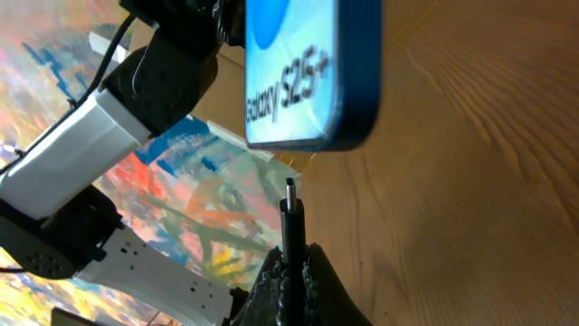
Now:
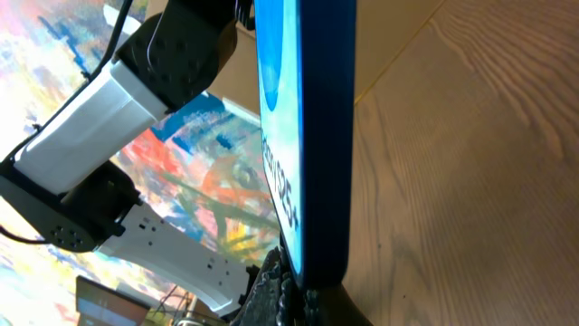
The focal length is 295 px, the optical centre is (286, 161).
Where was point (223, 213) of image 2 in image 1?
[209, 236]
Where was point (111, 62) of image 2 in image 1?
[97, 90]
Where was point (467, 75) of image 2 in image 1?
[436, 98]
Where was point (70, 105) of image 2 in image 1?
[54, 131]
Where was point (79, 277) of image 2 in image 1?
[55, 309]
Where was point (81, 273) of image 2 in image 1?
[58, 304]
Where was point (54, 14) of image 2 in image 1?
[39, 40]
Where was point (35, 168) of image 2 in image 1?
[16, 193]
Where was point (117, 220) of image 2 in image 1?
[98, 245]
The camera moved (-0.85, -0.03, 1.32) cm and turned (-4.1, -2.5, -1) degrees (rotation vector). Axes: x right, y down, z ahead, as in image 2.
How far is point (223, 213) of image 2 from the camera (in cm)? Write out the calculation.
In image 1: (209, 236)
Lens distortion: small
Without the rotation = (209, 236) rotated by (4.1, 2.5, 1) degrees = (223, 212)
Shift in y = 212 - 213 = -1 px, too small to triangulate
Depth by eye ≈ 119.5 cm
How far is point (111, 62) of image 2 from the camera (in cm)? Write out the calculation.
In image 1: (97, 90)
Lens distortion: small
Without the rotation = (97, 90) rotated by (4.1, 2.5, 1) degrees = (113, 66)
Shift in y = 66 - 62 = 4 px, too small to triangulate
Depth by eye ≈ 20.5 cm
